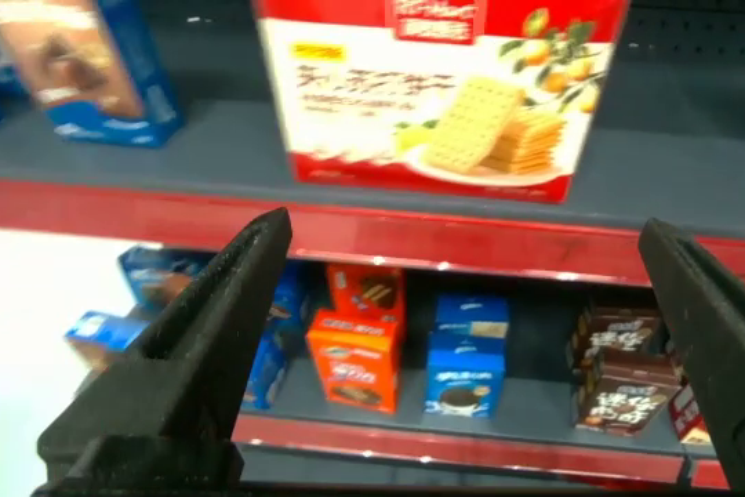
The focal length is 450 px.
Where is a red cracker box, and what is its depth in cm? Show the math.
Location: (443, 90)
Opposite edges: (275, 102), (599, 102)
Size in pixels = 599 - 275 = 324 px
True size ≈ 20.1 cm
Distance = focal length * true size / size in pixels = 450 * 20.1 / 324 = 27.9 cm
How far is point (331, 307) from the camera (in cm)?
72.6
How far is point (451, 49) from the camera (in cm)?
25.3
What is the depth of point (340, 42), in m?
0.256
